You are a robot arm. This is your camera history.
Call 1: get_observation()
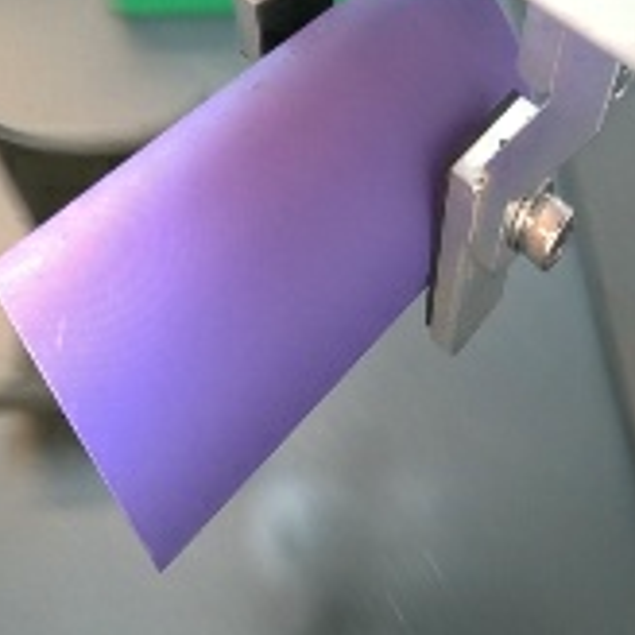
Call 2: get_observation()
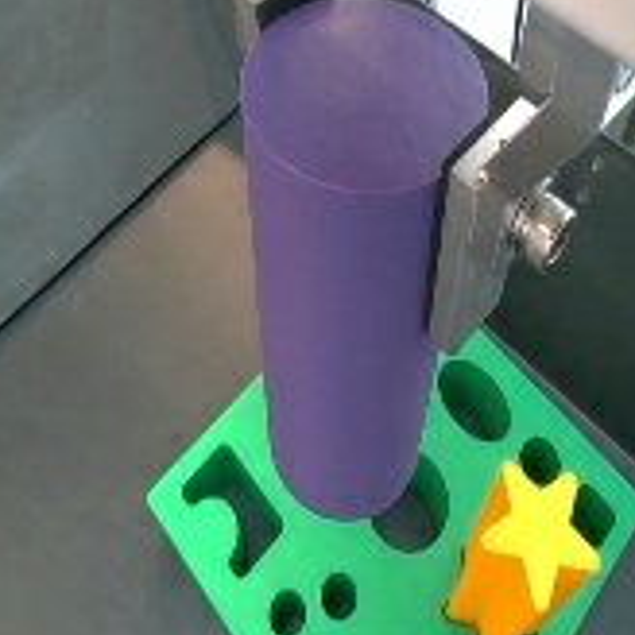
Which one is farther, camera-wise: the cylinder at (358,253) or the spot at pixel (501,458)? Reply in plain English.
Between the cylinder at (358,253) and the spot at pixel (501,458), the object deeper in the scene is the spot at pixel (501,458).
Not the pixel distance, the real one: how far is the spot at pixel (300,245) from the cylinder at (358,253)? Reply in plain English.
The straight-line distance between the spot at pixel (300,245) and the cylinder at (358,253) is 1.2 cm.
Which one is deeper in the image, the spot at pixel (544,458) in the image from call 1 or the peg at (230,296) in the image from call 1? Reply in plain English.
Out of the peg at (230,296) in the image from call 1 and the spot at pixel (544,458) in the image from call 1, the one further from the camera is the spot at pixel (544,458) in the image from call 1.
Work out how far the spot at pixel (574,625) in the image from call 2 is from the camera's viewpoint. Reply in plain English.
The distance between the lens and the spot at pixel (574,625) in the image from call 2 is 34.6 cm.
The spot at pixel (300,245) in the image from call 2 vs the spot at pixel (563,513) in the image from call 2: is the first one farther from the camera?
Nope
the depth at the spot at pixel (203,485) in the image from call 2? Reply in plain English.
The camera sees the spot at pixel (203,485) in the image from call 2 at a depth of 41.0 cm.
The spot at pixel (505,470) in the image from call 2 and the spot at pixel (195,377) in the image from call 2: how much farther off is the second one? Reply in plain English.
Measured from the camera, the spot at pixel (195,377) in the image from call 2 sits behind the spot at pixel (505,470) in the image from call 2 by 19.6 cm.
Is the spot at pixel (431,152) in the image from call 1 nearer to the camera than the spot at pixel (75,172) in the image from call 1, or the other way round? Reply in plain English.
Of the spot at pixel (75,172) in the image from call 1 and the spot at pixel (431,152) in the image from call 1, the lower depth value goes to the spot at pixel (431,152) in the image from call 1.
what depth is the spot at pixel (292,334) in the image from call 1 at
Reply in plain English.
In camera coordinates, the spot at pixel (292,334) in the image from call 1 has a depth of 10.6 cm.
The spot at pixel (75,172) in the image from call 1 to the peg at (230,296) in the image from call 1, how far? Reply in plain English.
The spot at pixel (75,172) in the image from call 1 and the peg at (230,296) in the image from call 1 are 26.6 cm apart.
